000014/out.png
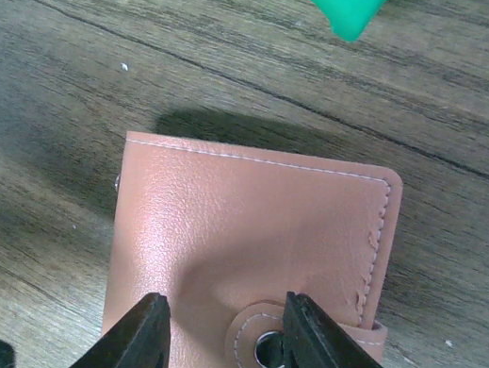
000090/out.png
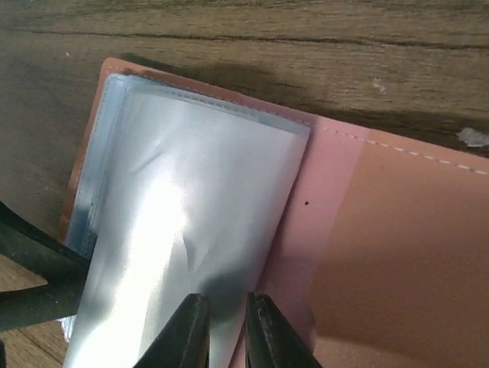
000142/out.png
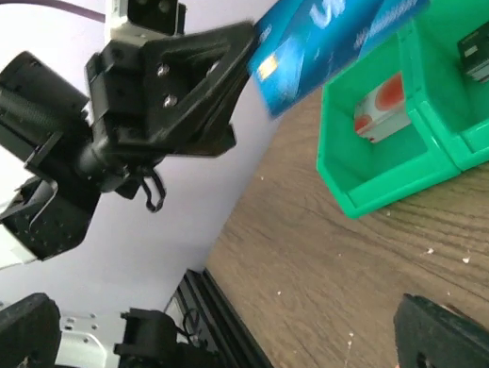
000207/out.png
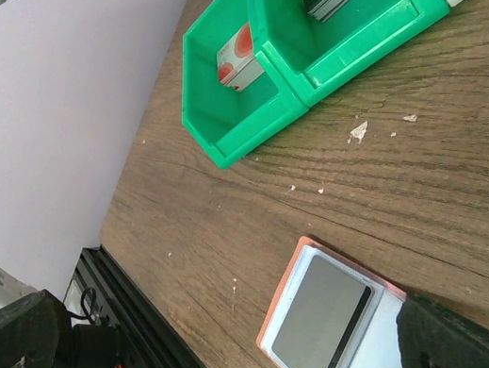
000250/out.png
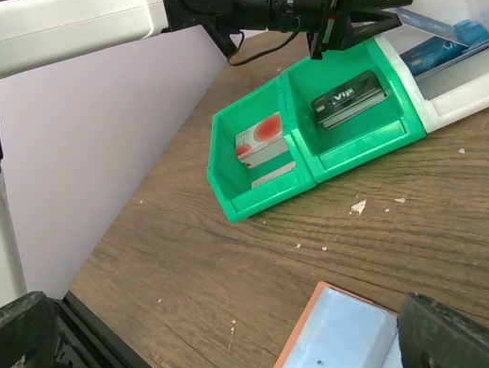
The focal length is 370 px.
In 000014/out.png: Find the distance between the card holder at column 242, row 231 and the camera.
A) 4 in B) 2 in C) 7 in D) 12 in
A
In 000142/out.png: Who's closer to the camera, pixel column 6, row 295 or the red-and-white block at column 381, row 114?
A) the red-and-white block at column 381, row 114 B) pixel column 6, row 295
A
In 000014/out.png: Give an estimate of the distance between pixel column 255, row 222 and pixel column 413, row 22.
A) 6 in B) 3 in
B
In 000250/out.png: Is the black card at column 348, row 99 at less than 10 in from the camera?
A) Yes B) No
B
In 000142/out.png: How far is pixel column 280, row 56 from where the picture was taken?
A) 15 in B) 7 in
B
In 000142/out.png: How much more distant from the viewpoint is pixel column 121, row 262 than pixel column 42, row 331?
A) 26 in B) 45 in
A
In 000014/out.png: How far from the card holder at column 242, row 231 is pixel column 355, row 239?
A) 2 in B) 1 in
B
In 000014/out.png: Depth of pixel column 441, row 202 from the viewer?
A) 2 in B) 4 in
B
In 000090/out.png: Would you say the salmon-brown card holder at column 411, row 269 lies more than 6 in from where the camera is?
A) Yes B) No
B
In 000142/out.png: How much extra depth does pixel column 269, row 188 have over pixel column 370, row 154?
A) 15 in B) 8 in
B
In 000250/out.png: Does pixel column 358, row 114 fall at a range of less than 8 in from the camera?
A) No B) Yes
A
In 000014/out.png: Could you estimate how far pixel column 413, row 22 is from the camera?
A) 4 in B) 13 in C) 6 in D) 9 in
A
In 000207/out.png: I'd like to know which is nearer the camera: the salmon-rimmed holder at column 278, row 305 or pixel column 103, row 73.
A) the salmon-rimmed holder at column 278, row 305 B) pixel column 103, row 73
A
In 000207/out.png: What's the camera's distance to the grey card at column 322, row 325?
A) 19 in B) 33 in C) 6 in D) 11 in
D
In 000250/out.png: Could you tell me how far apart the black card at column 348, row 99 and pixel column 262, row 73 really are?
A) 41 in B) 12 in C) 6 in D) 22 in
B
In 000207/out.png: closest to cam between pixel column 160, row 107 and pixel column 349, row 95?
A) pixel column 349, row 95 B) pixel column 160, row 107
A
